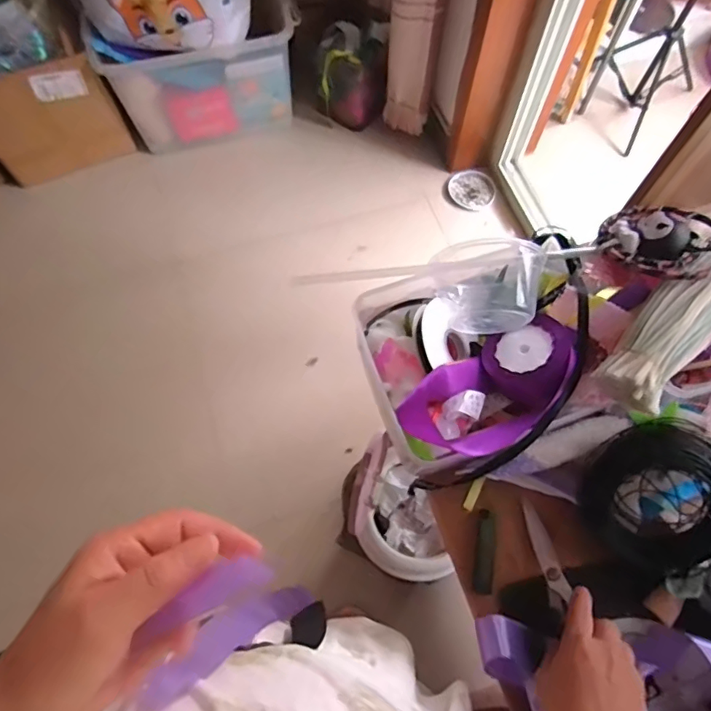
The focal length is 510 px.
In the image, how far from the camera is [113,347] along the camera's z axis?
1753mm

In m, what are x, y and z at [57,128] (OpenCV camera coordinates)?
(-0.862, -0.655, 1.467)

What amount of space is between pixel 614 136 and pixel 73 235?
1.828 m

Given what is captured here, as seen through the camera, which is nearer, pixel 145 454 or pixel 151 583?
pixel 151 583

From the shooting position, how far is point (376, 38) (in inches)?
57.08

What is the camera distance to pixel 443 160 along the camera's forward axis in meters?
1.639

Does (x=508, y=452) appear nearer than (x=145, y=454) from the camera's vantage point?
Yes

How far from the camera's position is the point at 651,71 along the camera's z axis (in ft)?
5.154

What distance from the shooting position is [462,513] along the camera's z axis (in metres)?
0.546

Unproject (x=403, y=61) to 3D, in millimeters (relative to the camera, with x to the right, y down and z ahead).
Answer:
(132, -811, 1401)

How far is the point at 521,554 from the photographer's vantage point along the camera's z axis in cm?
52.6

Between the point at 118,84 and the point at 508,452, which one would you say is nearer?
the point at 508,452

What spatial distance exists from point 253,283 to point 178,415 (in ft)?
1.735

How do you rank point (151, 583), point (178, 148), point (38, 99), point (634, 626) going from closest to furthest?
point (151, 583) → point (634, 626) → point (38, 99) → point (178, 148)

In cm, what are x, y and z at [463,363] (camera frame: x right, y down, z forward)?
(10.6, 0.8, 49.9)

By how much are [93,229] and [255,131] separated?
24.66 inches

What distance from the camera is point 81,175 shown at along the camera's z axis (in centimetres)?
159.6

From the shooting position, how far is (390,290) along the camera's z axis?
542 mm

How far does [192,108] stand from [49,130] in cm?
40.6

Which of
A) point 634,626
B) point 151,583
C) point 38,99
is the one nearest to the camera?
point 151,583

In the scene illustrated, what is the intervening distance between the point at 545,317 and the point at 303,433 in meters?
0.802

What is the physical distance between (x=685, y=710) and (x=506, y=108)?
4.445 ft

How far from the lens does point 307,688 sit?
30.8 cm
